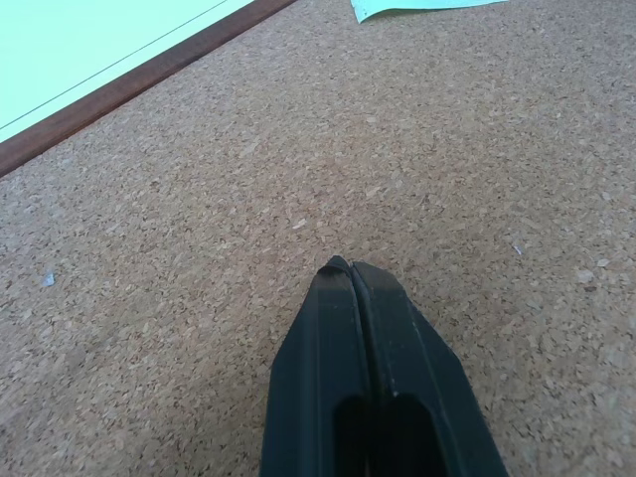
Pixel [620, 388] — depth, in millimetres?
86mm
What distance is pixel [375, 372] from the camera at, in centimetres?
6.3cm
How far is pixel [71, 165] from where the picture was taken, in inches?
5.8in
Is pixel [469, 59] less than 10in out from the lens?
Yes
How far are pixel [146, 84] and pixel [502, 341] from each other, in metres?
0.174m
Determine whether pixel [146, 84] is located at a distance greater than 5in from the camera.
Yes
